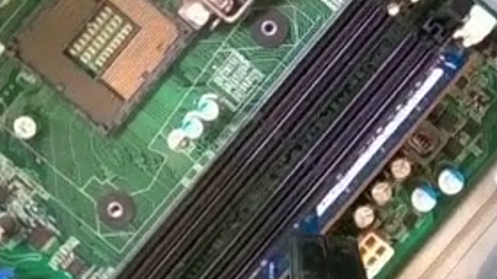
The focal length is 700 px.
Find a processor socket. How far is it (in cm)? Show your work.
Position in the image: (103, 34)
Endpoints: (51, 0), (152, 84)
Size in the image = √((152 - 51)² + (84 - 0)²) = 131 px
Real size ≈ 4.0 cm
Depth = focal length × real size / size in the image = 700 × 4.0 / 131 = 21.4 cm
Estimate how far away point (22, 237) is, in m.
0.22
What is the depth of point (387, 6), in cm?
21.3
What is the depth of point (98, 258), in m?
0.22
